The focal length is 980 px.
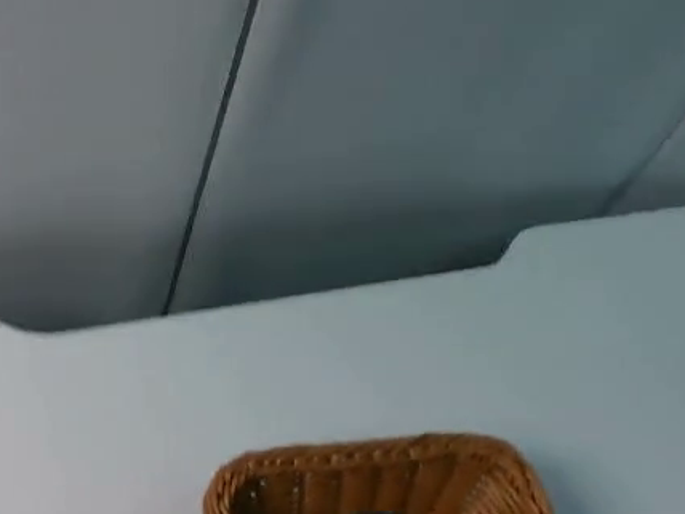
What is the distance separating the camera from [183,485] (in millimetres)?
560

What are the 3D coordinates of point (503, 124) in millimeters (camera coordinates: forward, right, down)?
(686, 112, -92)

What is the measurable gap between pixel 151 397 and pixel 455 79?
0.272 metres

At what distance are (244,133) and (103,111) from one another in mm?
90

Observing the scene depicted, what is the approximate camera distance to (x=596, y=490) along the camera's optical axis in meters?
0.643

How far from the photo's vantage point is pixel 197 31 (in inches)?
19.99

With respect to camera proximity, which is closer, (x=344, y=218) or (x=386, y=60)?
(x=386, y=60)

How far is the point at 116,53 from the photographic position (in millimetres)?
503

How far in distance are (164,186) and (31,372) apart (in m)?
0.135

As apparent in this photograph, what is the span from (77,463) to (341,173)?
0.830 feet

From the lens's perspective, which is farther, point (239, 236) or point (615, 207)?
point (615, 207)

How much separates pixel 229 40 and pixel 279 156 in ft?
0.377

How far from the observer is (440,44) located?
1.928ft

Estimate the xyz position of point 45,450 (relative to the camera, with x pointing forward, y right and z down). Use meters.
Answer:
(0.549, -0.166, 0.108)

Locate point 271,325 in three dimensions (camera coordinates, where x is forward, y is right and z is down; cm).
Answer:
(64.8, -4.7, 4.6)

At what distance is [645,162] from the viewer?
0.812 meters

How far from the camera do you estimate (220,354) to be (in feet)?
2.044

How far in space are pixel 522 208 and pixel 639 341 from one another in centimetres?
14.3

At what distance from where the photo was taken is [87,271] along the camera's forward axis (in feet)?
2.132

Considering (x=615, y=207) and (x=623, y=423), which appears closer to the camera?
(x=623, y=423)

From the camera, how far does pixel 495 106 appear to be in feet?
2.179
